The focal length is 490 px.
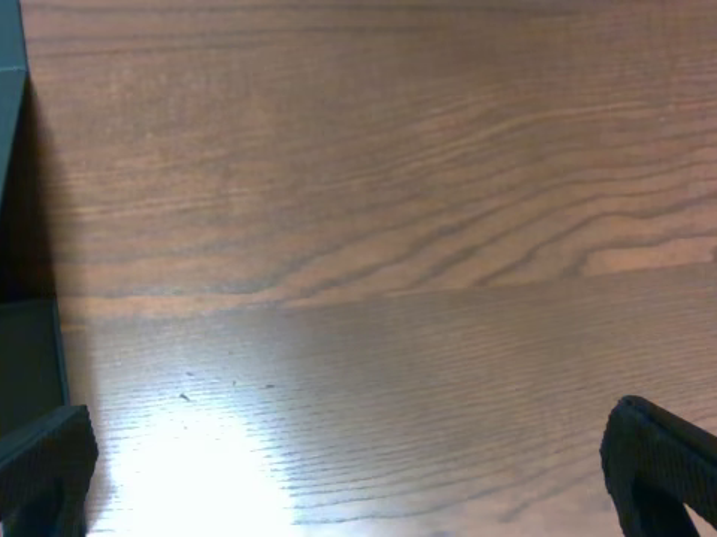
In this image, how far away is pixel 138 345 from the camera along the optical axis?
341 millimetres

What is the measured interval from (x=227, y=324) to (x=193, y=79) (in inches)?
7.02

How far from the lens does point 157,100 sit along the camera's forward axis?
13.24 inches

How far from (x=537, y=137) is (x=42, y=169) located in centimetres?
35.9

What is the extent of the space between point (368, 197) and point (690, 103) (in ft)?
0.814

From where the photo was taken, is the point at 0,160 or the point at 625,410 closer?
the point at 625,410

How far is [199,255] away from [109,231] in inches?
2.64

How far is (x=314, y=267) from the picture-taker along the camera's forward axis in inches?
13.82

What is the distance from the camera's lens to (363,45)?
1.146ft

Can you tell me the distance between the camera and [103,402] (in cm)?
34.0

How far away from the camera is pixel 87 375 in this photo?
1.108 feet

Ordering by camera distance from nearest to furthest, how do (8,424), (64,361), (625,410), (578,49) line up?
1. (625,410)
2. (8,424)
3. (64,361)
4. (578,49)

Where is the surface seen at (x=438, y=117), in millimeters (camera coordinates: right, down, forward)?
(57, -110, 356)

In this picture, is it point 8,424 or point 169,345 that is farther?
point 169,345

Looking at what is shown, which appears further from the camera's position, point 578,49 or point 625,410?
point 578,49

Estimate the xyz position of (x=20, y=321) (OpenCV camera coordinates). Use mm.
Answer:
(-218, 34, 294)

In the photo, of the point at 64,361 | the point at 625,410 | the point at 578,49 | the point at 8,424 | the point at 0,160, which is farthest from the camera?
the point at 578,49

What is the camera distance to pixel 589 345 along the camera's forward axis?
37.2cm

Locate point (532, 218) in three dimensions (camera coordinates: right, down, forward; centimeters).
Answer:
(12.6, -3.7, 36.5)

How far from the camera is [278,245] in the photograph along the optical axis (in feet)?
1.142

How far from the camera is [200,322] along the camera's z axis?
345 mm

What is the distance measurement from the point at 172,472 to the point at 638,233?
1.267 feet

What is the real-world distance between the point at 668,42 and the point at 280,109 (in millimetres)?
289
